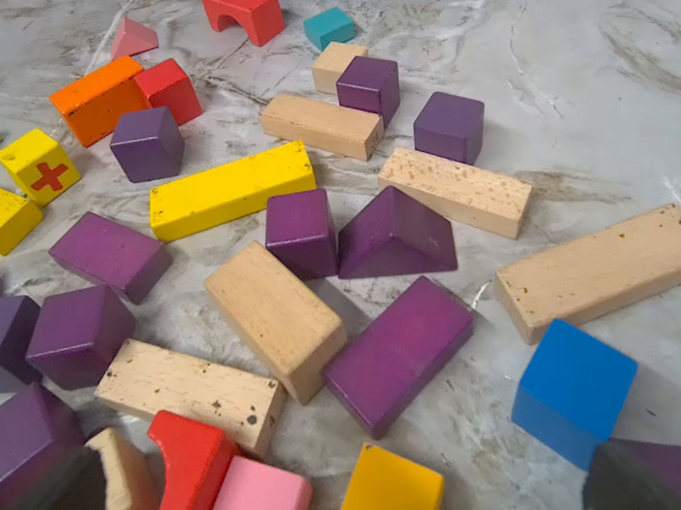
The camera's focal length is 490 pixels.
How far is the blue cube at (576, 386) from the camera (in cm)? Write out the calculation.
True size ≈ 3.8 cm
Edges: (545, 443), (601, 342)
Size in pixels = √((601 − 545)² + (443 − 342)²) = 115 px
Distance = focal length × true size / size in pixels = 490 × 3.8 / 115 = 16.2 cm
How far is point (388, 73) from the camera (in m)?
0.293
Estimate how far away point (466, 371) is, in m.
0.201
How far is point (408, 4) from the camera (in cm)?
40.5
